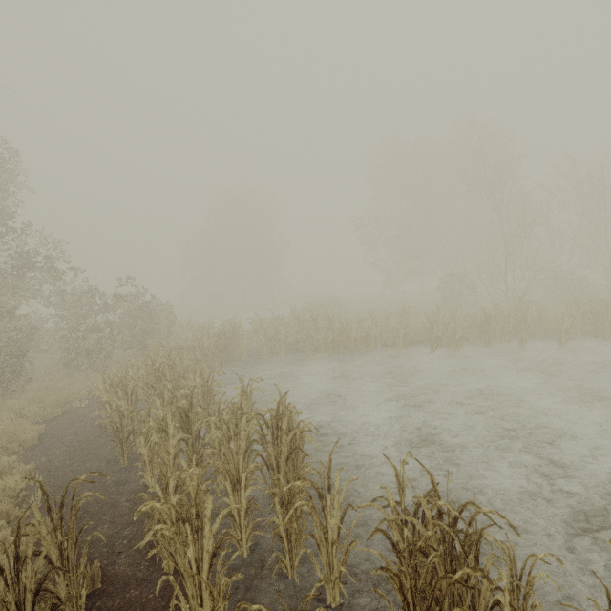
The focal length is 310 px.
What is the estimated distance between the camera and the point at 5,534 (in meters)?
4.98

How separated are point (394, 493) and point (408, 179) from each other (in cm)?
3374

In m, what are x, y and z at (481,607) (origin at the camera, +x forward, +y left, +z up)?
(2.83, -1.63, -2.80)

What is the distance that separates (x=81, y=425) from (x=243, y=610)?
28.0ft

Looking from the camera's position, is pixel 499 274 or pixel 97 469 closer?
pixel 97 469

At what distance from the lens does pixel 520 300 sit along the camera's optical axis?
1562 centimetres

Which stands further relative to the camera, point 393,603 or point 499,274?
point 499,274

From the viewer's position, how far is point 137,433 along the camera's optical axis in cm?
764

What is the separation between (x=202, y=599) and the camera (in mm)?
3344

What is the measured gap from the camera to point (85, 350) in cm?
1502

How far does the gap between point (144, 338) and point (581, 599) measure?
18734 millimetres

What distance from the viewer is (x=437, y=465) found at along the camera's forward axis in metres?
6.02

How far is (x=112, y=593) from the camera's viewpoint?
398cm

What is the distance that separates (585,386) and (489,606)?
9.32 m

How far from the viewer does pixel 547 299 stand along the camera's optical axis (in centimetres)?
2358

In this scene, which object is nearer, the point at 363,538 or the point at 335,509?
the point at 335,509

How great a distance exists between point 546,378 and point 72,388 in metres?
17.3

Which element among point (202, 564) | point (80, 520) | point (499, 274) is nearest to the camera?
point (202, 564)

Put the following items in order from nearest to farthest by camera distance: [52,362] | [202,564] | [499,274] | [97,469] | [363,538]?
[202,564]
[363,538]
[97,469]
[52,362]
[499,274]

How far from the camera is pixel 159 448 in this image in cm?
555

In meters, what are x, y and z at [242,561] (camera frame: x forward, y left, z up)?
(4.28, 0.89, -3.59)
